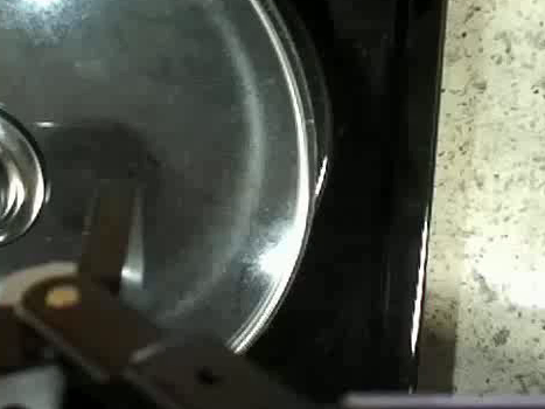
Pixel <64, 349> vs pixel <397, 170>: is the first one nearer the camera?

yes

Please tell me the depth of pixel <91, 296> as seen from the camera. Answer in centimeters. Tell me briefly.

The scene depth at pixel <91, 296> is 12 centimeters.

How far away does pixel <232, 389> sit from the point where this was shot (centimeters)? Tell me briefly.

Pixel <232, 389> is at a depth of 9 centimeters.

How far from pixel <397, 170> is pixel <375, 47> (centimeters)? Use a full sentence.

The actual distance between pixel <375, 47> and pixel <397, 170> is close to 6 centimeters.

